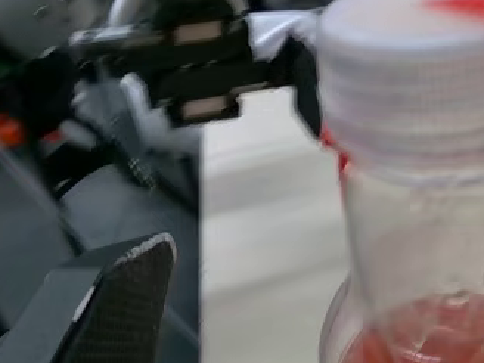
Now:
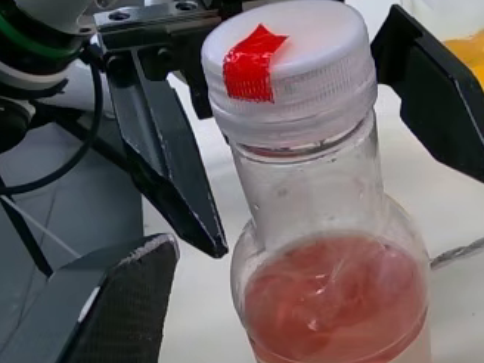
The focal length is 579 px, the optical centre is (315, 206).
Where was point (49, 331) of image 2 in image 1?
on the gripper
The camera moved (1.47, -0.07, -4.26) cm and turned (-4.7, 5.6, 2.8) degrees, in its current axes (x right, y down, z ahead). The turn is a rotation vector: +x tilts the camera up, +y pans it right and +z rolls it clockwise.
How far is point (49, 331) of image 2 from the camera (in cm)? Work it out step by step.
Same point in image 1: it moves with the camera, so can't triangulate
Estimated depth ~ 6.6 cm
